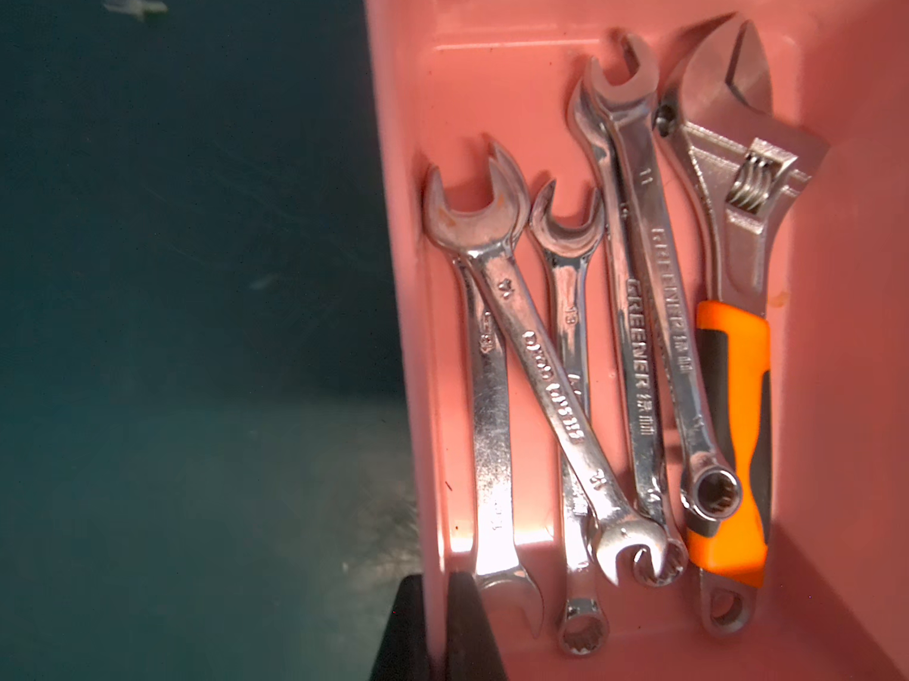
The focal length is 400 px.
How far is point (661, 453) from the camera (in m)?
0.14
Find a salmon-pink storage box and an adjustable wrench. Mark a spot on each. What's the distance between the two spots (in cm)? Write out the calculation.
Salmon-pink storage box: at (892, 595), depth ≈ 12.4 cm
Adjustable wrench: at (745, 158), depth ≈ 12.5 cm
Gap in the image plane ≈ 13.5 cm
Depth gap = 12.5 - 12.4 = 0.1 cm
Total distance = √(gap in the image plane² + depth gap²) = √(13.5² + 0.1²) = 13.5 cm
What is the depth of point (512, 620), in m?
0.15
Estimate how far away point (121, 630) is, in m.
0.16
